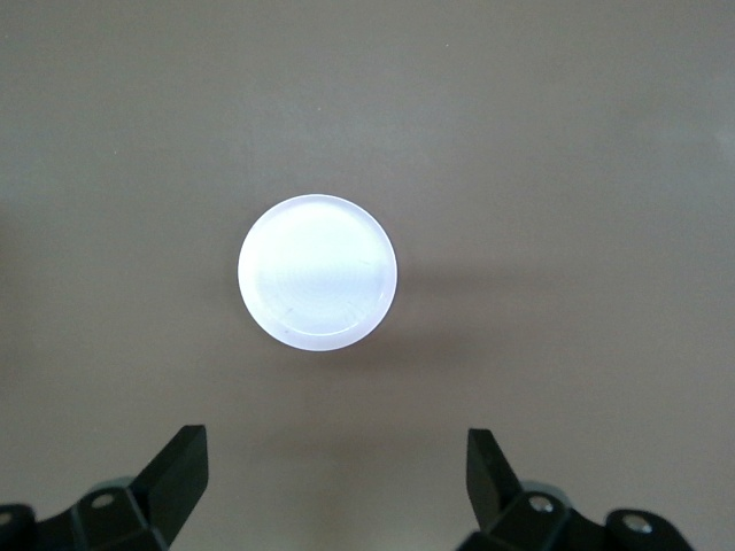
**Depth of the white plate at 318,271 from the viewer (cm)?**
approx. 53.8 centimetres

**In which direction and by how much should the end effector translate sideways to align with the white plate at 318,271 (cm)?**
left by 4.8 centimetres

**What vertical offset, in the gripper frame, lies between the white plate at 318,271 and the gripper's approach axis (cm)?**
up by 2.3 centimetres

